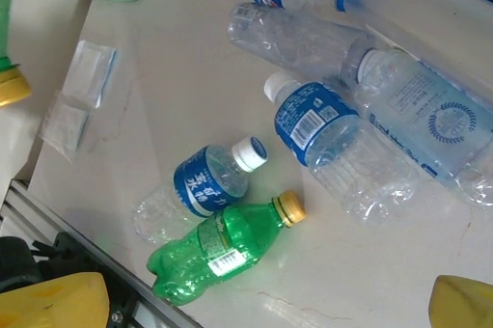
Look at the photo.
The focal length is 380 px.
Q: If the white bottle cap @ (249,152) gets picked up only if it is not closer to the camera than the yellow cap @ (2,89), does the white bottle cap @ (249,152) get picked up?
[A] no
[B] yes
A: [B] yes
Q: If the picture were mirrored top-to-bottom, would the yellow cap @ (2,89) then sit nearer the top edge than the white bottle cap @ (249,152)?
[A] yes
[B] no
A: [B] no
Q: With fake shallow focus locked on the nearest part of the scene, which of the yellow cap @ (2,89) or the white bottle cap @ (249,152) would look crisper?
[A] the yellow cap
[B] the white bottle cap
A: [A] the yellow cap
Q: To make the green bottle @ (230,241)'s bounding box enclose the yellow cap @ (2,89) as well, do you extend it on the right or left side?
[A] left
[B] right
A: [A] left
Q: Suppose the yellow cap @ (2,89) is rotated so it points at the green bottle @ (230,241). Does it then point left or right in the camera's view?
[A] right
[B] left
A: [A] right
